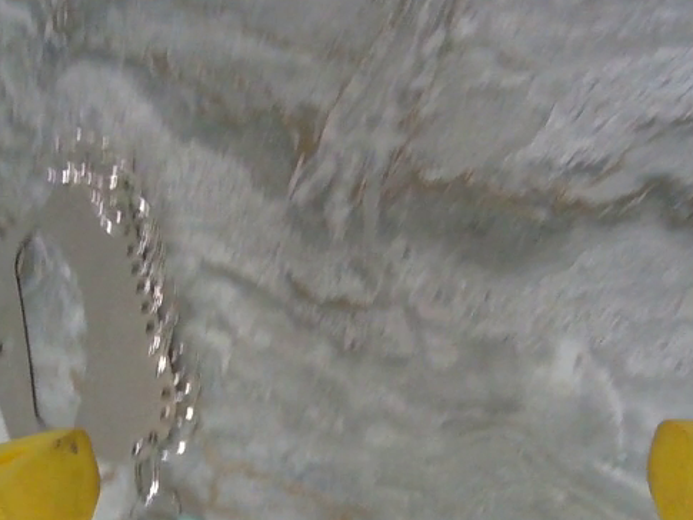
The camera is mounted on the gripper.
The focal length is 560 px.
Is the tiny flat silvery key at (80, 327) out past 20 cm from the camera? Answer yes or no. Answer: Yes.
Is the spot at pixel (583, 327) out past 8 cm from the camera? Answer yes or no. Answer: Yes.
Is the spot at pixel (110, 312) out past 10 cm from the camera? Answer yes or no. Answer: Yes.
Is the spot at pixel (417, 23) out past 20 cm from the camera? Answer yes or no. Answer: Yes.
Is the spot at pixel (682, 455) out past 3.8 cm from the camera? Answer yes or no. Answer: Yes.
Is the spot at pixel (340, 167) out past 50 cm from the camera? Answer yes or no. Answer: No.
